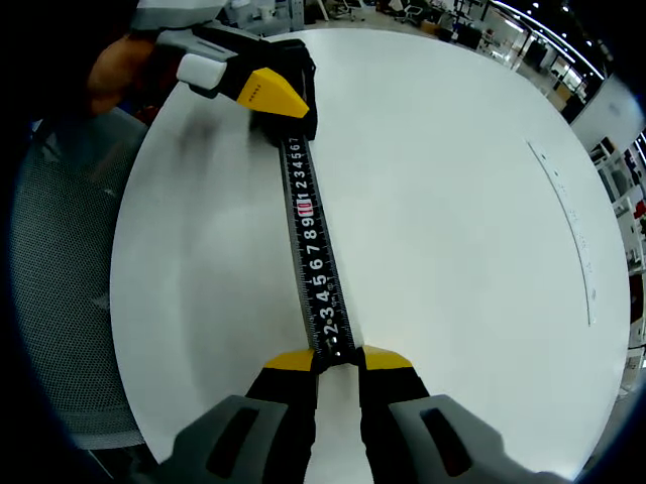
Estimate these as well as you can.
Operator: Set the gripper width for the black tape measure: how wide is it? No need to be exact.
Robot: 0.02 m
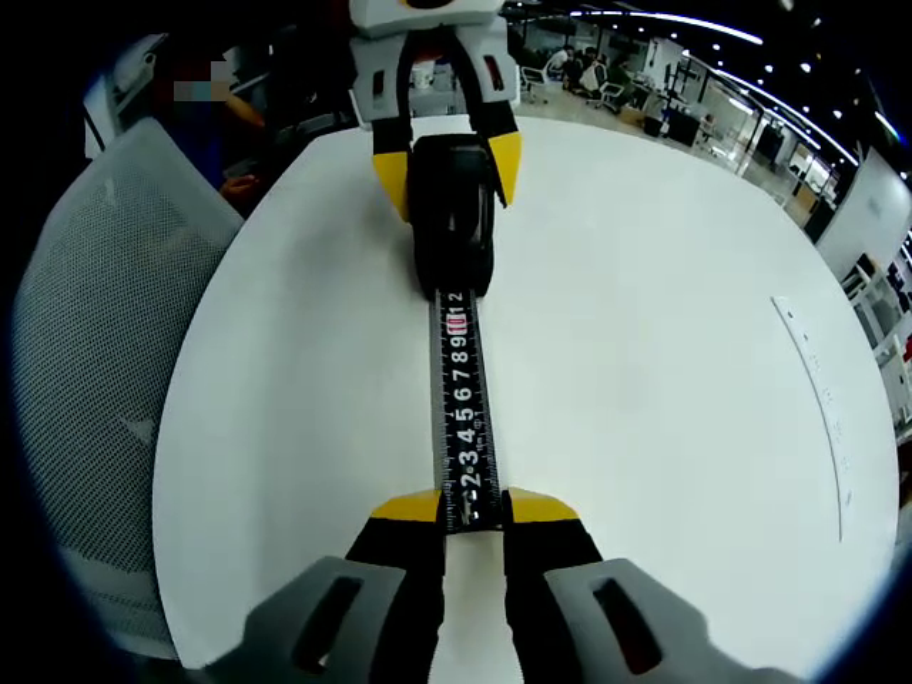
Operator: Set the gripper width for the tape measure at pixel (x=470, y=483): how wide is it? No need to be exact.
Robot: 0.02 m
